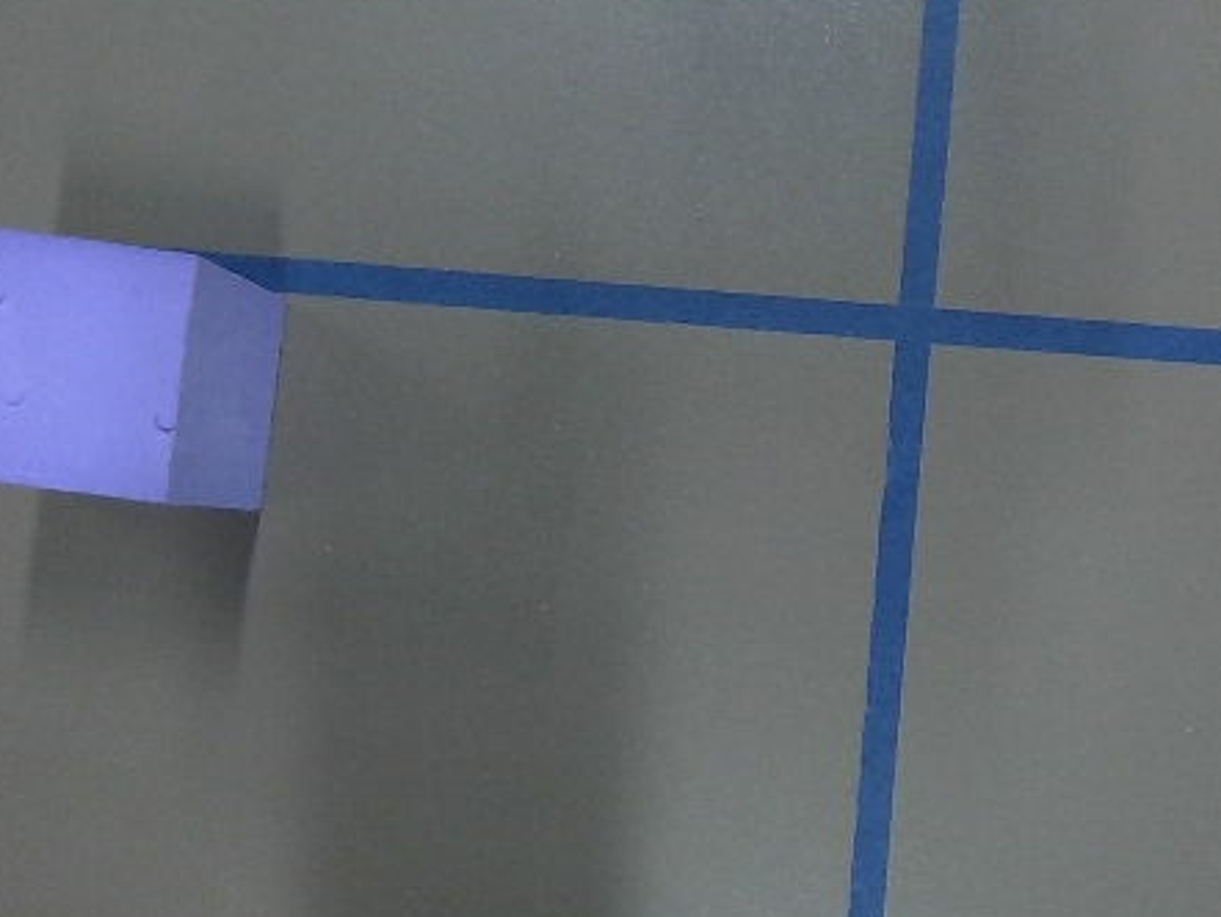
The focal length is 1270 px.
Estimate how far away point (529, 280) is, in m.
0.366
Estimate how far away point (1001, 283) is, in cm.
36.5
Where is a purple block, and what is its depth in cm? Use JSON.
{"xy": [109, 368], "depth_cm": 30.5}
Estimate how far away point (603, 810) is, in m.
0.363
